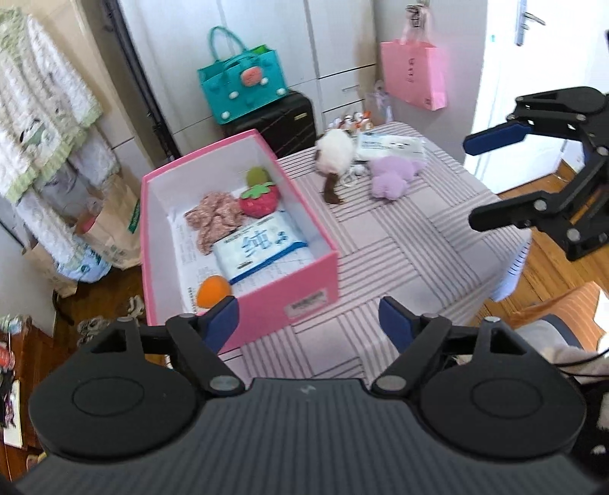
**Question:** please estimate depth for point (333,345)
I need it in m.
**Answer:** 0.316 m

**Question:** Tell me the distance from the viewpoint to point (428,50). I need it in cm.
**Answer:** 78.7 cm

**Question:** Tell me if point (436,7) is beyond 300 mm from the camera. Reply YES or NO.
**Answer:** YES

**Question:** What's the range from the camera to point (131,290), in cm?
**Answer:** 118.4 cm

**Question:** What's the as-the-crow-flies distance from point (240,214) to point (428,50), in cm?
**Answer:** 89.5 cm

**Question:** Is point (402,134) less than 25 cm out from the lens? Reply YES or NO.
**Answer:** NO

